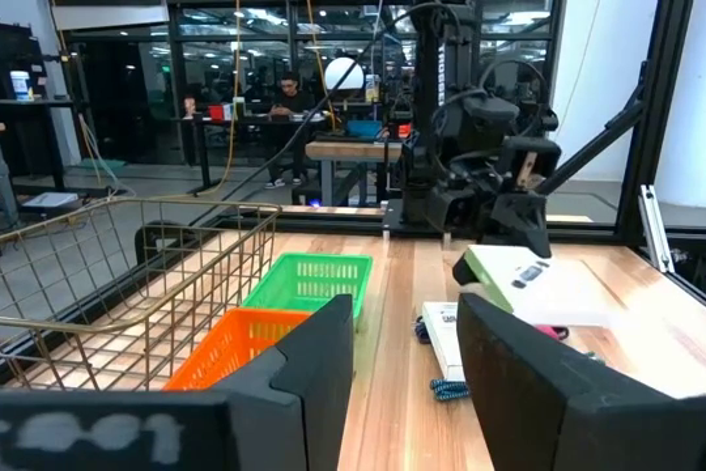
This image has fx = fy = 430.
For alignment with the green basket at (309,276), is a rightward move of the end effector required? Write 1 for yes and 0 for no.
0
Robot self-check: advance 30 centimeters in gripper direction; still short of the green basket? Write 1 for yes and 0 for no.
1
